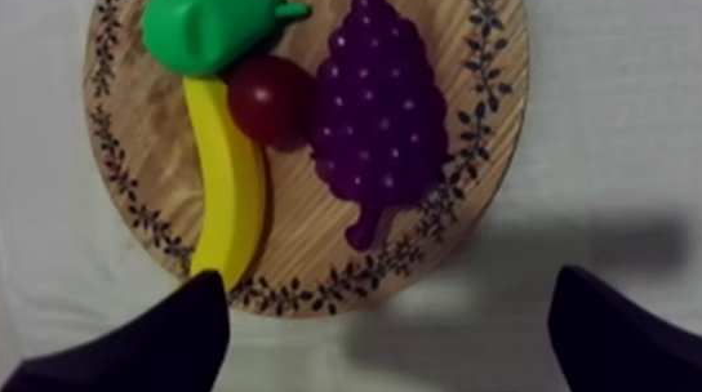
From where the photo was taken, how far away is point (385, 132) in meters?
0.236

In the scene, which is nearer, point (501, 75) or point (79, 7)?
point (501, 75)

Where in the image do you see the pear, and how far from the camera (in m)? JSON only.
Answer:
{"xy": [208, 21], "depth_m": 0.261}

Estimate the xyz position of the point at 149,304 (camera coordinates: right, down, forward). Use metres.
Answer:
(-0.167, 0.090, 0.382)

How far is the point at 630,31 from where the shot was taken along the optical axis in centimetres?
23.4

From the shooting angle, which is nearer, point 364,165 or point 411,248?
point 364,165

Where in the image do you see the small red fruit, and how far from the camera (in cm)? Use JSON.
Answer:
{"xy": [270, 99], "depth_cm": 26.7}

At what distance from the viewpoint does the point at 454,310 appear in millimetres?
294

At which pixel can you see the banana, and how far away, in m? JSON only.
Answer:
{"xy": [231, 187], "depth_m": 0.287}

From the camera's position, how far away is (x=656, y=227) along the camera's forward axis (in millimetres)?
245

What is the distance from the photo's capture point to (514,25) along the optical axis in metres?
0.245

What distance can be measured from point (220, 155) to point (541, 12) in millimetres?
202

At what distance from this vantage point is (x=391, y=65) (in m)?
0.238

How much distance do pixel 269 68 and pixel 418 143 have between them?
3.69 inches

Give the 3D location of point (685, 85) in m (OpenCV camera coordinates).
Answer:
(0.186, -0.061, 0.227)

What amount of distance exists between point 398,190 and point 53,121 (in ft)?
1.107

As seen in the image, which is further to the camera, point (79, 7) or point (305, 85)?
point (79, 7)

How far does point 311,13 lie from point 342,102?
3.45 inches

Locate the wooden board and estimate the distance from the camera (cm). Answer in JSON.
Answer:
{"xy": [492, 32], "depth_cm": 25.1}

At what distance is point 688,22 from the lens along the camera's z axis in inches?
8.66

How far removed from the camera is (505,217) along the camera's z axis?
276mm
